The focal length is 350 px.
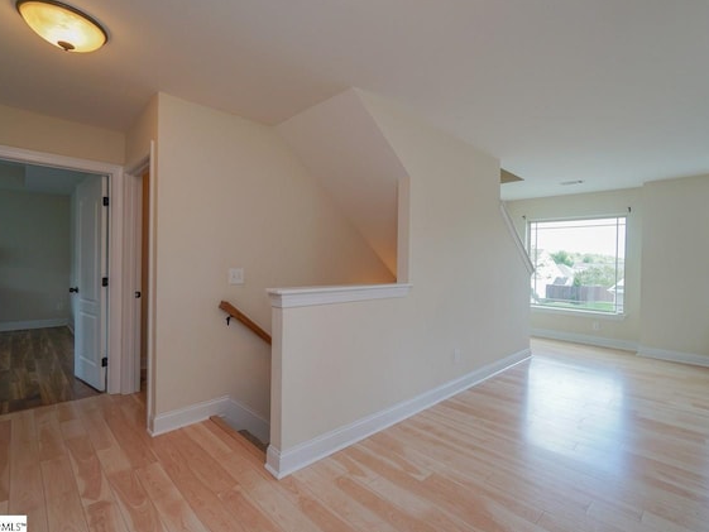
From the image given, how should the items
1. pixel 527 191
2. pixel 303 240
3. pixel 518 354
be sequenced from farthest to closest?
1. pixel 527 191
2. pixel 518 354
3. pixel 303 240

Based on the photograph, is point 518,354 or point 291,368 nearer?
point 291,368

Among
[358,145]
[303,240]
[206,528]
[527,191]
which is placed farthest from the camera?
[527,191]

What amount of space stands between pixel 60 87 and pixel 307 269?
218cm

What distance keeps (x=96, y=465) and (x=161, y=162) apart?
6.36ft

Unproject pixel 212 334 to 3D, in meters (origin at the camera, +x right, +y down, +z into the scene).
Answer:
(-1.10, 0.53, 2.77)

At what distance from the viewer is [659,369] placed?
159 inches

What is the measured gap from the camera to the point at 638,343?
474 cm

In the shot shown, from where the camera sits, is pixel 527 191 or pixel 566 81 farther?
pixel 527 191

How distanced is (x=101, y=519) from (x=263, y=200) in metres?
2.25

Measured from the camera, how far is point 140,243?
10.8 ft

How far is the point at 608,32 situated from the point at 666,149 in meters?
2.50

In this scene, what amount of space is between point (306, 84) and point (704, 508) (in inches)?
131

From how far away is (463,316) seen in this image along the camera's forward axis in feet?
11.2

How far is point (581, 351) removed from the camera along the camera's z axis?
4.84 metres

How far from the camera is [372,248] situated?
3925 mm

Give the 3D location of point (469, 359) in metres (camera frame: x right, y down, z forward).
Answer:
(1.19, 0.96, 3.50)

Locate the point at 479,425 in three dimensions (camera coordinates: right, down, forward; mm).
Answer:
(978, 1240, 2654)

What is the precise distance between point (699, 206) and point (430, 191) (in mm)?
3983

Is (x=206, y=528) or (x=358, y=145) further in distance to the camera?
(x=358, y=145)

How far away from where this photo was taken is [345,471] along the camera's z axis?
81.7 inches

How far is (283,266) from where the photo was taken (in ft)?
10.5

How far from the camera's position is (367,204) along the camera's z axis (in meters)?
3.35
